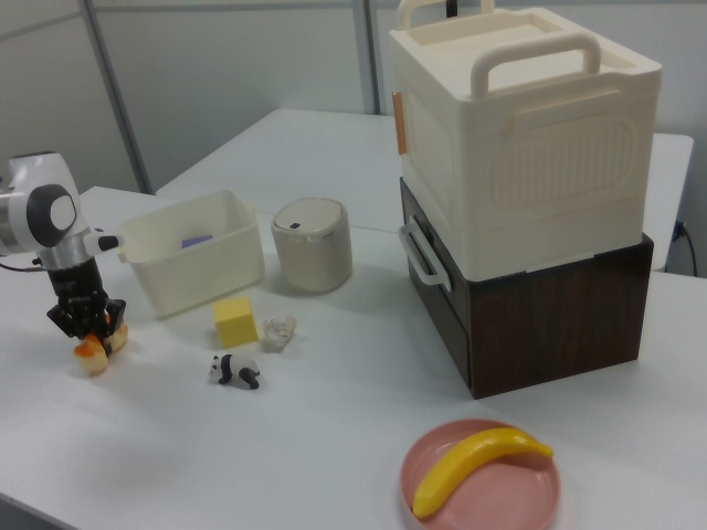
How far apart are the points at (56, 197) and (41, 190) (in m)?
0.022
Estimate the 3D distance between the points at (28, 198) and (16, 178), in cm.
5.9
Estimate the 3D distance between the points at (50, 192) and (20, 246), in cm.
8.7
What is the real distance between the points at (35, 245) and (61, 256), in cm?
9.5
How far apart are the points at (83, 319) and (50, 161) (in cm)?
27.5
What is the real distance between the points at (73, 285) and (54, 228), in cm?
14.6
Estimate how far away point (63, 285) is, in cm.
107.5
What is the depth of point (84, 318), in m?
1.127
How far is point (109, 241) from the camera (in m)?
1.099
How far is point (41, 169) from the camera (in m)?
0.994
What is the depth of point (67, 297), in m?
1.083
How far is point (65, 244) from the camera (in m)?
1.047
